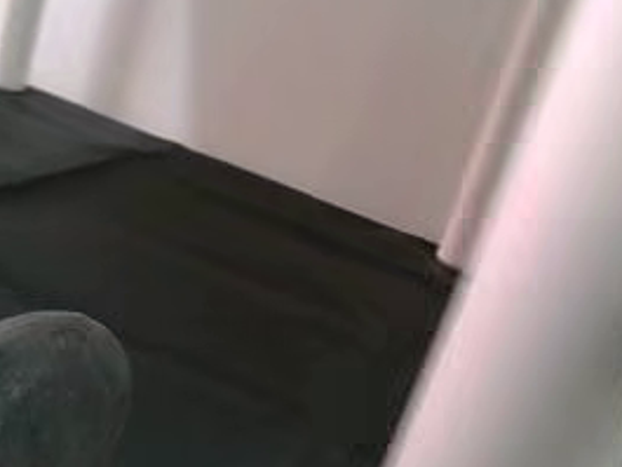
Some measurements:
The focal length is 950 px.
**Question:** Give the depth of the surface at (17, 41) relative to the camera.
[a] 17.0in
[b] 27.4in
**Answer:** b

**Question:** Please verify whether the lens is less than 5in from the surface at (73, 329).
[a] Yes
[b] No
**Answer:** a

**Question:** is the surface at (137, 111) more distant from the lens than the surface at (97, 416)
[a] No
[b] Yes
**Answer:** b

**Question:** Estimate how far from the lens the surface at (165, 78) is.
[a] 58.3in
[b] 27.9in
[c] 121.7in
[d] 13.4in
**Answer:** b

**Question:** Guess how far the surface at (479, 386) is from the lens.
[a] 4.3in
[b] 2.8in
**Answer:** a

